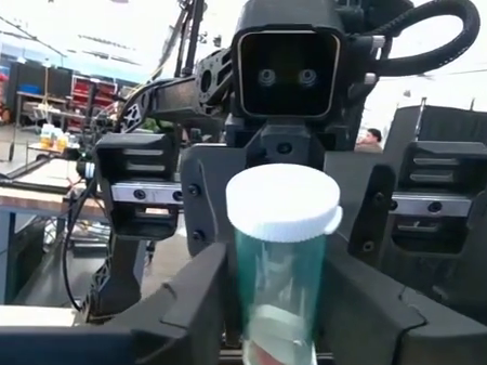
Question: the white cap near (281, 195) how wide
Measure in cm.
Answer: Edge to edge, the white cap near (281, 195) spans 2.6 centimeters.

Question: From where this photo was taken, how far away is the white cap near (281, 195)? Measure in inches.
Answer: The camera is separated from the white cap near (281, 195) by 3.3 inches.

